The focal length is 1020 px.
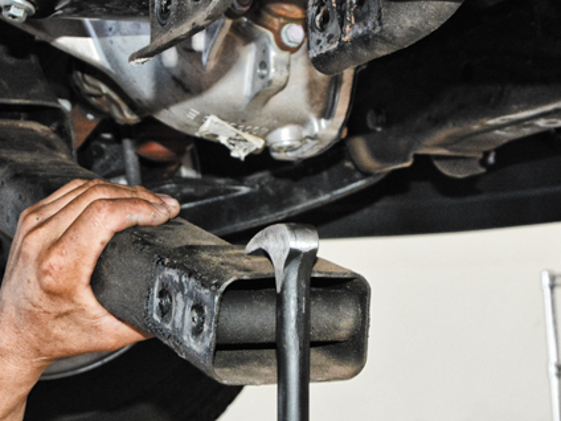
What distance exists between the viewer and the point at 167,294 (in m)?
0.70

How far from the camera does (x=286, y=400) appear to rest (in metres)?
0.61

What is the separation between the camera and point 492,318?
4.98 metres

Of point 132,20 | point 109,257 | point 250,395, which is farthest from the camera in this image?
point 250,395

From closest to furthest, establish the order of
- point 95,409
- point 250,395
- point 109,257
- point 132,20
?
point 109,257 → point 132,20 → point 95,409 → point 250,395

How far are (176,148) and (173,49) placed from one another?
0.42m

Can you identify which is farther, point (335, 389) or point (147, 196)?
point (335, 389)

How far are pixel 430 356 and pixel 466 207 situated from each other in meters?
3.22

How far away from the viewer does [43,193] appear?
967 mm

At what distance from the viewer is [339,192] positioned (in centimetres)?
141

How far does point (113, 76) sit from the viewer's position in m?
1.22

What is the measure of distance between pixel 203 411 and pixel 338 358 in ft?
3.05

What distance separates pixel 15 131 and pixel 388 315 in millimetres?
3649

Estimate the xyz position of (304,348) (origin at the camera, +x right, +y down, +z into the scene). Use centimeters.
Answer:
(1, 8, 62)

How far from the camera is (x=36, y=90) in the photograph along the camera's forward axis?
1.22m

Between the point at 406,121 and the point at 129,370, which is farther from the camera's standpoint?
the point at 129,370

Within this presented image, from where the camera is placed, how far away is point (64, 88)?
1.38 metres

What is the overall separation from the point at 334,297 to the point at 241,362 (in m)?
0.07

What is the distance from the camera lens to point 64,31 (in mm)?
1171

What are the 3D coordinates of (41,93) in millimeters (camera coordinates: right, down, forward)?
(-289, -142, 1223)

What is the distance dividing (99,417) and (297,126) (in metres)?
0.58

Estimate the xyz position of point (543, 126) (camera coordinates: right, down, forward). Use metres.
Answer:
(0.29, -0.09, 1.16)
